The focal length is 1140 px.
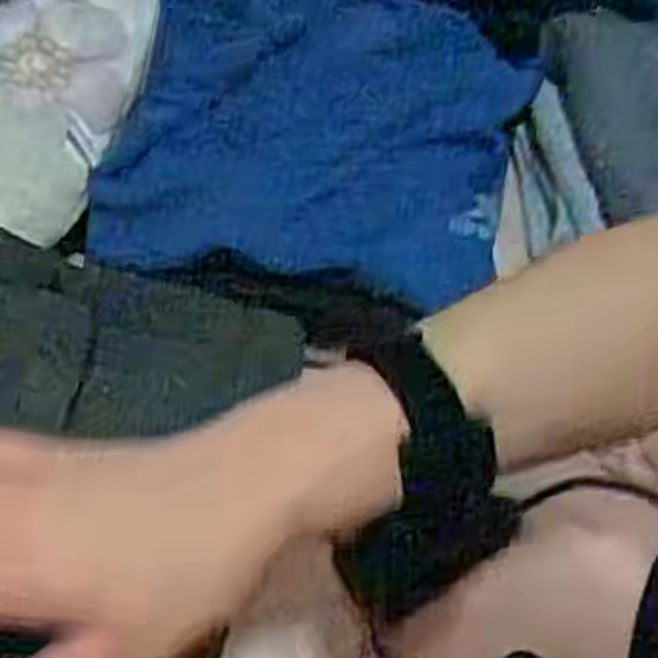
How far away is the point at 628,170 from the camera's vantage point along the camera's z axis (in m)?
0.685

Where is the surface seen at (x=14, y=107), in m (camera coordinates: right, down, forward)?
(-0.177, -0.124, 0.632)

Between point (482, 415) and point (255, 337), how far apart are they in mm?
231

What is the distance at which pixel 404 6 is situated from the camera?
73.8 centimetres

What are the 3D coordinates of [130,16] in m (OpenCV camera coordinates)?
(-0.123, -0.193, 0.693)

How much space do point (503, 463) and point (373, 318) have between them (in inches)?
8.67

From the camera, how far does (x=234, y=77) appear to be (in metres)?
0.687

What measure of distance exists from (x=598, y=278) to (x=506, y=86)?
0.329 m

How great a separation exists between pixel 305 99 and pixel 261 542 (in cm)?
36.6

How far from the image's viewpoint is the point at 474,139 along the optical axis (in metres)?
0.692

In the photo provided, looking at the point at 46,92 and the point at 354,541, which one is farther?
the point at 46,92

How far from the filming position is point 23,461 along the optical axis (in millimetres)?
406

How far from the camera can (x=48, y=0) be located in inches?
26.12

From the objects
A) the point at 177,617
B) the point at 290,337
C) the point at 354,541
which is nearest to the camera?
the point at 177,617

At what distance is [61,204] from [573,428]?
1.058 feet

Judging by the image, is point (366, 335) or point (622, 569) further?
point (366, 335)

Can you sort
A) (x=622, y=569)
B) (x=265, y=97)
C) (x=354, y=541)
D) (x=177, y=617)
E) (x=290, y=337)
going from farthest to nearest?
(x=265, y=97) > (x=290, y=337) > (x=622, y=569) > (x=354, y=541) > (x=177, y=617)

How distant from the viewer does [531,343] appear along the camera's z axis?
0.396m

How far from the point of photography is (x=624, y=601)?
0.534 meters

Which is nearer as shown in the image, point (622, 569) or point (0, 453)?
point (0, 453)

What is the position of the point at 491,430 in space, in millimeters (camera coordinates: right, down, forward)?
(58, 36, 408)

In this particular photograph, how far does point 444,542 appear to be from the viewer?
0.429m

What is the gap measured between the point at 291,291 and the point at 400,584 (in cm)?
21.8
